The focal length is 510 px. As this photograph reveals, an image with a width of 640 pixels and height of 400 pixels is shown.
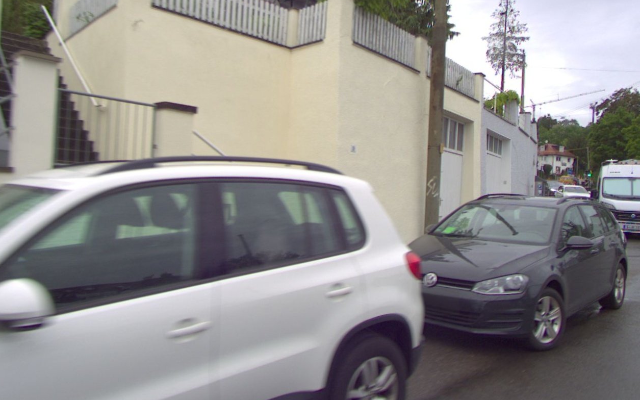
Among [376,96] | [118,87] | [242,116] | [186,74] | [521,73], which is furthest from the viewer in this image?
[521,73]

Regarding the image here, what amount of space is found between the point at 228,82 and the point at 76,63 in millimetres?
2879

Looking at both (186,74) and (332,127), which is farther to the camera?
(332,127)

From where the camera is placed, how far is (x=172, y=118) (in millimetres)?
6373

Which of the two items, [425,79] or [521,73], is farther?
[521,73]

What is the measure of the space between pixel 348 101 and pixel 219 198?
6911mm

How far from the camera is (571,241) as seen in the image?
223 inches

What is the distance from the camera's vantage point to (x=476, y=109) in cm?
1390

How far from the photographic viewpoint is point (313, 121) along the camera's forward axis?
926 centimetres

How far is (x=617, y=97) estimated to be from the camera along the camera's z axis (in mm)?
79180

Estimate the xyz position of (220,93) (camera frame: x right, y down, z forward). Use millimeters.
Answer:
(-1713, -1763, 8527)

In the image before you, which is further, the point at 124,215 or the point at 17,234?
the point at 124,215

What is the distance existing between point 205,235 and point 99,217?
1.08 m

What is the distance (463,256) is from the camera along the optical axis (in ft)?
17.3

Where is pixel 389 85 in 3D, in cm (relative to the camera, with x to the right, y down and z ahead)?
(136, -218, 1012)

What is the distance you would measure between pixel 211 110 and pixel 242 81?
2.86ft

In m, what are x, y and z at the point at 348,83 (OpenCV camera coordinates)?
(0.48, -1.98, 8.98)

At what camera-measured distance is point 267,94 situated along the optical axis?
30.4ft

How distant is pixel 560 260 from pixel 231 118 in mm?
5553

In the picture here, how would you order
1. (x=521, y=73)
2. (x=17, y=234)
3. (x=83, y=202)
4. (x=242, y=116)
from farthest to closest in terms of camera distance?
(x=521, y=73)
(x=242, y=116)
(x=83, y=202)
(x=17, y=234)

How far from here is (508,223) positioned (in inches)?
287

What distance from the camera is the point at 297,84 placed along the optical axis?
9.62 meters

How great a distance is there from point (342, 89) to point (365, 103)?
0.75 meters
